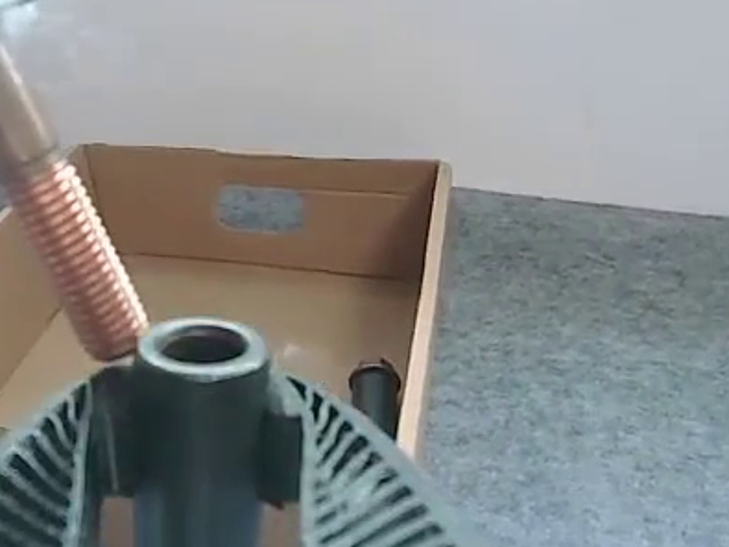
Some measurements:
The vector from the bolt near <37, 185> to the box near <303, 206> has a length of 28.9cm.
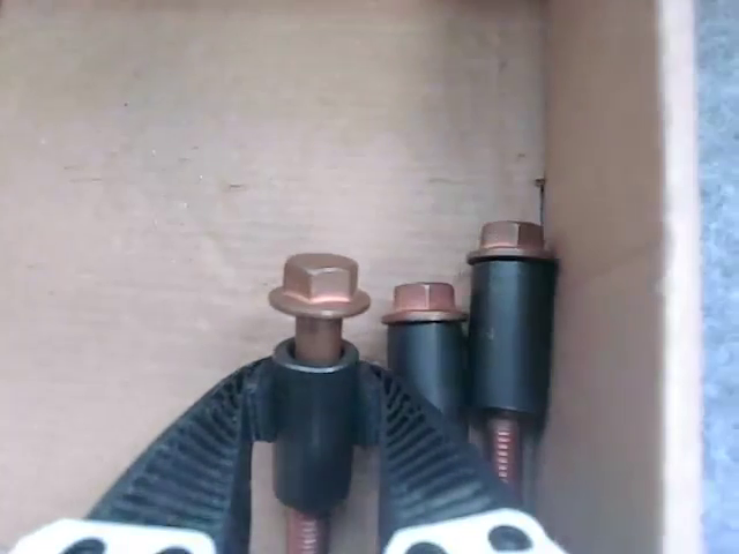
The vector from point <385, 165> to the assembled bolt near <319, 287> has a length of 6.1cm.
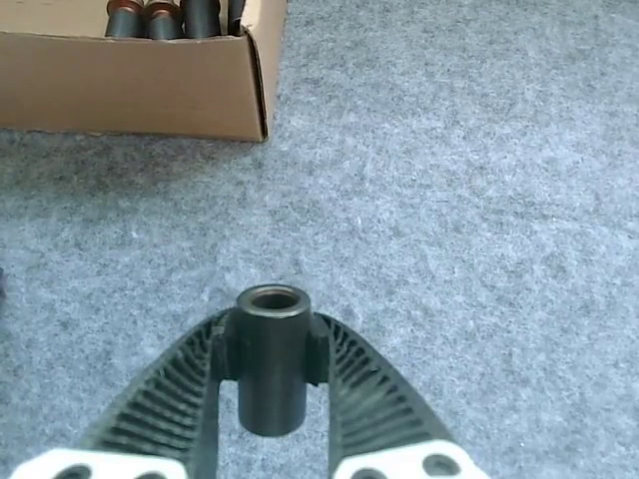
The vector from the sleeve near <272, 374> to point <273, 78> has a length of 14.5cm.
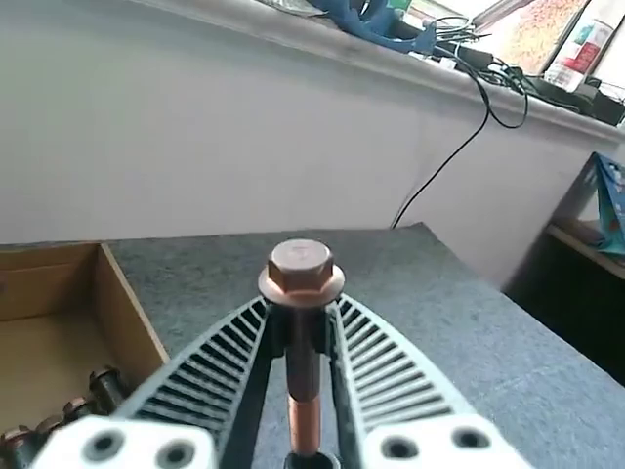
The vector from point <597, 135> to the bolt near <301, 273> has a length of 98.2cm.
